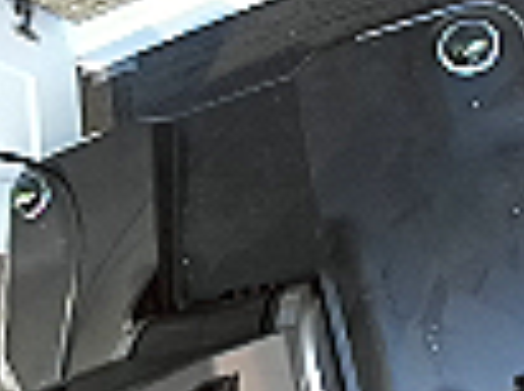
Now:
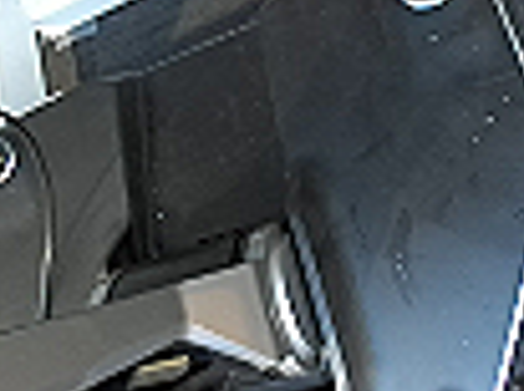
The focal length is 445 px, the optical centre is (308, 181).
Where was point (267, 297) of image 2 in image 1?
[297, 368]
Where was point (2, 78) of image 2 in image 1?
[42, 112]
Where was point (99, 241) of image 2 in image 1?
[125, 285]
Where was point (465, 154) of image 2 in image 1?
[505, 225]
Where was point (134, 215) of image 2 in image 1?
[162, 263]
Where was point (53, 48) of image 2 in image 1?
[90, 83]
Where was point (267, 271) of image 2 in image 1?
[297, 340]
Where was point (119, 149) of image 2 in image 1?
[152, 193]
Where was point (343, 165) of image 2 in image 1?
[377, 227]
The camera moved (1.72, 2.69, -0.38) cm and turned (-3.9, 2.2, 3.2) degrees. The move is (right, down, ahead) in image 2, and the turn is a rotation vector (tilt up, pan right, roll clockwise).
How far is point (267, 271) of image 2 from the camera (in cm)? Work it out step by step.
Same point in image 1: (297, 340)
Lens distortion: small
With the camera's turn undone = (297, 340) rotated by (3.9, -2.2, -3.2) degrees = (288, 308)
Parallax in y = 308 - 271 = 37 px
Pixels from centre = 308 - 181 = 127 px
Depth = (focal length · move down - pixels from centre · move ahead) / parallax = (445 · 2.69 - 127 · (-0.38)) / 37 = (1197.05 - (-48.26)) / 37 = 1245.31 / 37 = 33.7 cm
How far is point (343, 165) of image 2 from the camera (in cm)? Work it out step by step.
Same point in image 1: (377, 227)
Lens distortion: small
With the camera's turn undone = (377, 227) rotated by (3.9, -2.2, -3.2) degrees = (361, 193)
Parallax in y = 193 - 165 = 28 px
Pixels from centre = 193 - 181 = 12 px
Depth = (focal length · move down - pixels from centre · move ahead) / parallax = (445 · 2.69 - 12 · (-0.38)) / 28 = (1197.05 - (-4.56)) / 28 = 1201.61 / 28 = 42.9 cm
